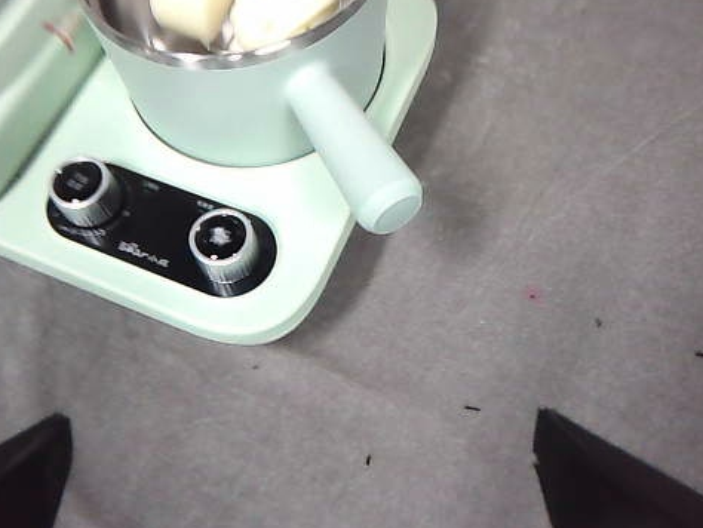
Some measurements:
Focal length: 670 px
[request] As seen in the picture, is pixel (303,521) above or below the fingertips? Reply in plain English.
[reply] In the picture, pixel (303,521) is below the fingertips.
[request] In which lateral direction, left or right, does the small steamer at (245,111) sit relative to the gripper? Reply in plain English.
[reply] With respect to the fingers, the small steamer at (245,111) is located on the left.
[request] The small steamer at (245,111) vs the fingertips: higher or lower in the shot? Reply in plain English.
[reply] In the shot, the small steamer at (245,111) appears higher than the fingertips.
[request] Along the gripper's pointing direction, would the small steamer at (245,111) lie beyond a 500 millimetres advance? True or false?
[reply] False.
